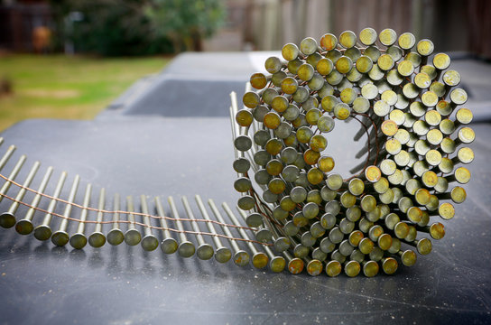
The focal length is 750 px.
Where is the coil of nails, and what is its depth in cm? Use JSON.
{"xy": [391, 151], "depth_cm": 30.8}
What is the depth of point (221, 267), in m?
0.327
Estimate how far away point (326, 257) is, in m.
0.326
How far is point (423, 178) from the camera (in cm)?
31.3
